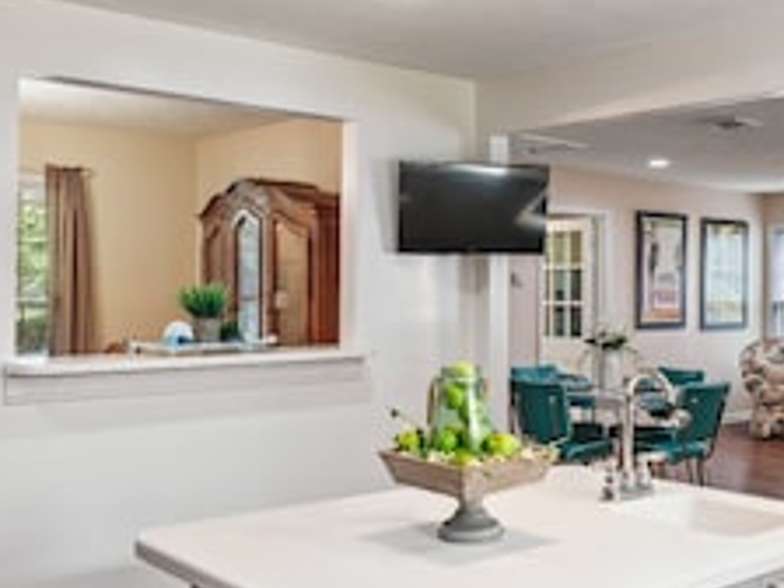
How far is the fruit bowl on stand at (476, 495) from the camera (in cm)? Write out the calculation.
Edges: (382, 462), (552, 463)
Real size ≈ 31.8 cm
Apparent size = √((552 - 382)² + (463 - 462)²) = 170 px
Focal length ≈ 1030 px
Depth = focal length × real size / apparent size = 1030 × 31.8 / 170 = 192.7 cm
